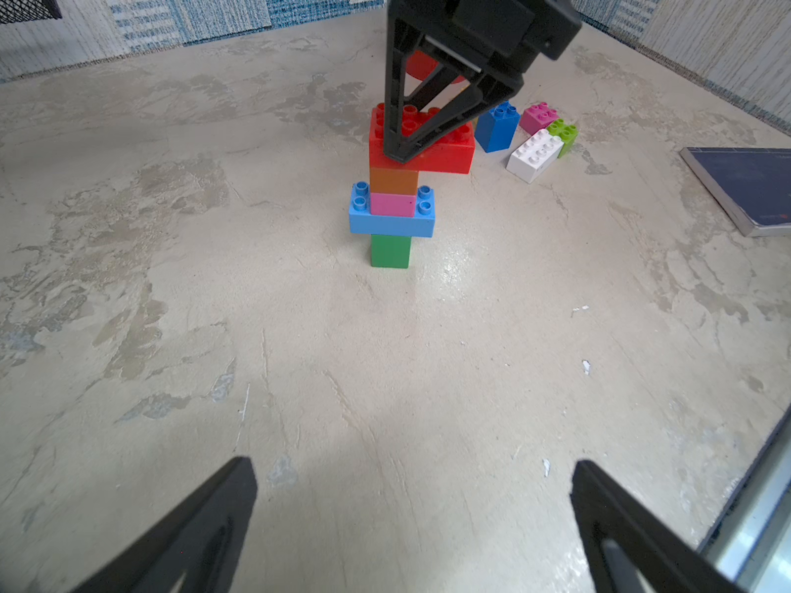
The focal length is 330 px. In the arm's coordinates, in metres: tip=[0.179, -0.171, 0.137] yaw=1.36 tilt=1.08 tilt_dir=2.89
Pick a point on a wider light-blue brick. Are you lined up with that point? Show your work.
Wider light-blue brick: at (391, 224)
Going straight down, the gripper lands at: (401, 505)
Offset right in the picture ~ -0.014 m
Offset up in the picture ~ 0.164 m
Picture right, in the arm's axes = (cos(yaw), sin(yaw)) = (cos(1.36), sin(1.36)) = (0.209, 0.978)
Picture up, in the arm's axes = (-sin(yaw), cos(yaw)) = (-0.978, 0.209)
Move = offset right * picture right + offset up * picture up = -0.014 * (0.209, 0.978) + 0.164 * (-0.978, 0.209) = (-0.163, 0.021) m
Target = tip + move = (0.179, -0.171) + (-0.163, 0.021) = (0.016, -0.150) m
Distance to move = sqrt((-0.163)**2 + 0.021**2) = 0.164 m
Lined up (within 0.02 m)? 0.164 >= 0.02, so no
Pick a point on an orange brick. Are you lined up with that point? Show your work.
Orange brick: at (394, 181)
Going straight down, the gripper lands at: (401, 505)
Offset right in the picture ~ -0.013 m
Offset up in the picture ~ 0.167 m
Picture right, in the arm's axes = (cos(yaw), sin(yaw)) = (cos(1.36), sin(1.36)) = (0.209, 0.978)
Picture up, in the arm's axes = (-sin(yaw), cos(yaw)) = (-0.978, 0.209)
Move = offset right * picture right + offset up * picture up = -0.013 * (0.209, 0.978) + 0.167 * (-0.978, 0.209) = (-0.166, 0.022) m
Target = tip + move = (0.179, -0.171) + (-0.166, 0.022) = (0.013, -0.149) m
Distance to move = sqrt((-0.166)**2 + 0.022**2) = 0.167 m
Lined up (within 0.02 m)? 0.167 >= 0.02, so no
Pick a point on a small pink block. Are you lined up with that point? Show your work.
Small pink block: at (536, 116)
Going straight down, the gripper lands at: (401, 505)
Offset right in the picture ~ 0.148 m
Offset up in the picture ~ 0.366 m
Picture right, in the arm's axes = (cos(yaw), sin(yaw)) = (cos(1.36), sin(1.36)) = (0.209, 0.978)
Picture up, in the arm's axes = (-sin(yaw), cos(yaw)) = (-0.978, 0.209)
Move = offset right * picture right + offset up * picture up = 0.148 * (0.209, 0.978) + 0.366 * (-0.978, 0.209) = (-0.327, 0.221) m
Target = tip + move = (0.179, -0.171) + (-0.327, 0.221) = (-0.148, 0.050) m
Distance to move = sqrt((-0.327)**2 + 0.221**2) = 0.395 m
Lined up (within 0.02 m)? 0.395 >= 0.02, so no
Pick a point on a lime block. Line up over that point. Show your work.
Lime block: at (566, 135)
Going straight down, the gripper lands at: (401, 505)
Offset right in the picture ~ 0.176 m
Offset up in the picture ~ 0.334 m
Picture right, in the arm's axes = (cos(yaw), sin(yaw)) = (cos(1.36), sin(1.36)) = (0.209, 0.978)
Picture up, in the arm's axes = (-sin(yaw), cos(yaw)) = (-0.978, 0.209)
Move = offset right * picture right + offset up * picture up = 0.176 * (0.209, 0.978) + 0.334 * (-0.978, 0.209) = (-0.290, 0.242) m
Target = tip + move = (0.179, -0.171) + (-0.290, 0.242) = (-0.111, 0.071) m
Distance to move = sqrt((-0.290)**2 + 0.242**2) = 0.378 m
Lined up already (within 0.02 m)? 0.378 >= 0.02, so no
